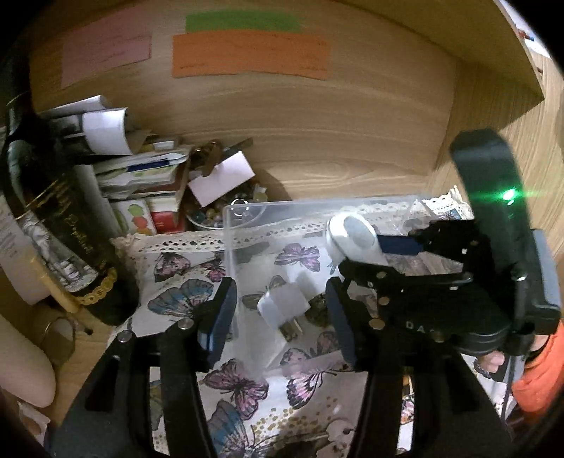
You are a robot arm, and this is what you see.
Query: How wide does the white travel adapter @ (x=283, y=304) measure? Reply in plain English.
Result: For the white travel adapter @ (x=283, y=304), the width is 4.2 cm.
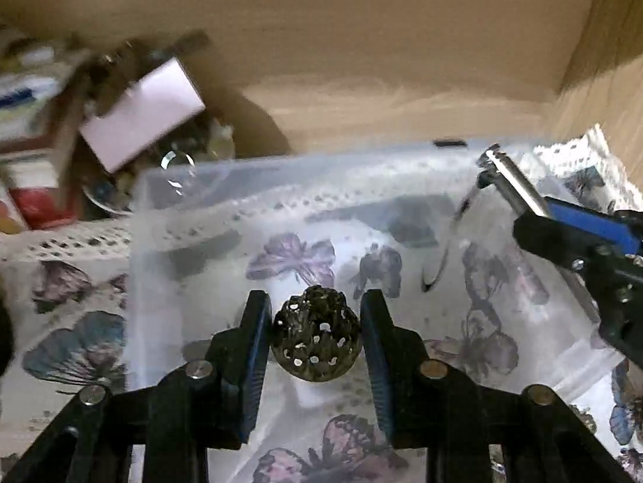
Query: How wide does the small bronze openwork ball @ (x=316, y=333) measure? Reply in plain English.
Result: For the small bronze openwork ball @ (x=316, y=333), the width is 3.0 cm.
